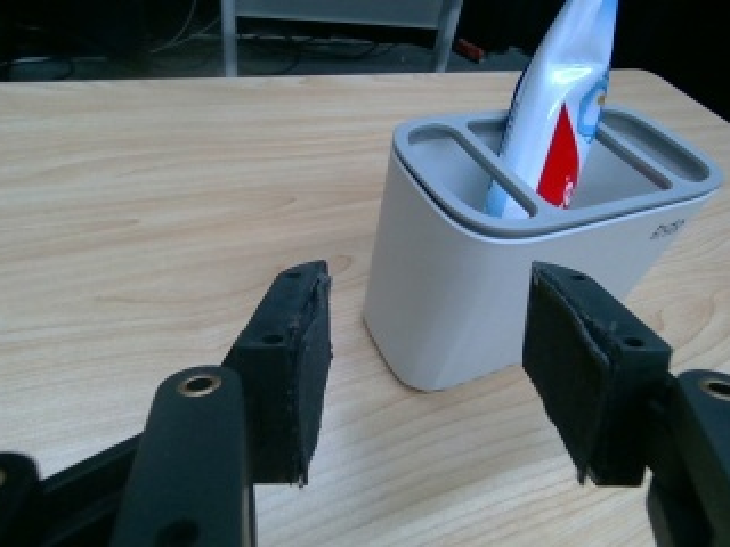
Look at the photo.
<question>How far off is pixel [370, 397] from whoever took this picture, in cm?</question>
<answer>The depth is 24.4 cm.</answer>
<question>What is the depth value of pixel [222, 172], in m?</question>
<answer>I'd estimate 0.347 m.</answer>
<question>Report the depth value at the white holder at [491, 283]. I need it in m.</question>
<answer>Somewhere near 0.186 m.</answer>
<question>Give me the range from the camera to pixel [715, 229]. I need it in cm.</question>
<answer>Depth: 39.5 cm.</answer>
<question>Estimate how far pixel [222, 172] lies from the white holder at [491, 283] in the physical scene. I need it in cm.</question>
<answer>It comes to 23.0 cm.</answer>
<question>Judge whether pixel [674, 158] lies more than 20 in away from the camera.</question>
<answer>No</answer>
